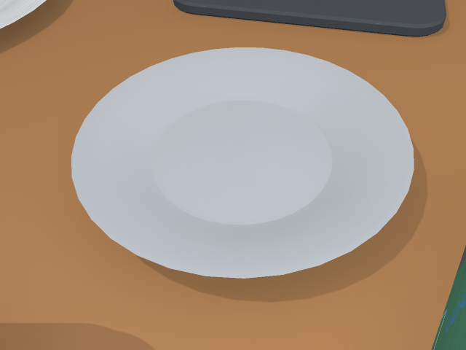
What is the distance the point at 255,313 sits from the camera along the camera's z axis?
0.603 feet

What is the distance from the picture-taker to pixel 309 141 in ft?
0.821

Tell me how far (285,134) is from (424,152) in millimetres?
77

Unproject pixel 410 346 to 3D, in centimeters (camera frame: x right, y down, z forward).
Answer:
(6.8, 6.6, 17.2)

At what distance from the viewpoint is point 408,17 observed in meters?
0.335

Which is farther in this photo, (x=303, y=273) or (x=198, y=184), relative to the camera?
(x=198, y=184)

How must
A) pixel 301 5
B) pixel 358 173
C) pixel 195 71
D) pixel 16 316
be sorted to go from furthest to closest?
pixel 301 5 > pixel 195 71 > pixel 358 173 > pixel 16 316

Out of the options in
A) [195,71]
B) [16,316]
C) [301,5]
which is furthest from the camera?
[301,5]

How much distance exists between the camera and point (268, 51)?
291 millimetres

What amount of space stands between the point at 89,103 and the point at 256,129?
111mm

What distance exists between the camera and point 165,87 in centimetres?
27.6

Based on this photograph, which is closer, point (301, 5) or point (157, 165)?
point (157, 165)

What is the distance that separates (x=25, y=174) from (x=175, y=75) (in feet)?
0.346

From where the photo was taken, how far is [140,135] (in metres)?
0.252

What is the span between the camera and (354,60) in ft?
1.033

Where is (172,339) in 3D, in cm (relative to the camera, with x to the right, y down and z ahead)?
(-2.4, 6.5, 17.7)

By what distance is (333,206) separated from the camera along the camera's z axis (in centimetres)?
21.0

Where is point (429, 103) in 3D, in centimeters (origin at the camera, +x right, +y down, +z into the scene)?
(12.2, -4.4, 27.8)

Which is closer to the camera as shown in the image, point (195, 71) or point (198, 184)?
point (198, 184)

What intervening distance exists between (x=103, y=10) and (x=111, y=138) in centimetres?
18.7

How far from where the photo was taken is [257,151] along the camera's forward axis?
0.246 metres

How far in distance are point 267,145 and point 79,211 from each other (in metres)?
0.105

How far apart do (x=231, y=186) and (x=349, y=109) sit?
85 millimetres
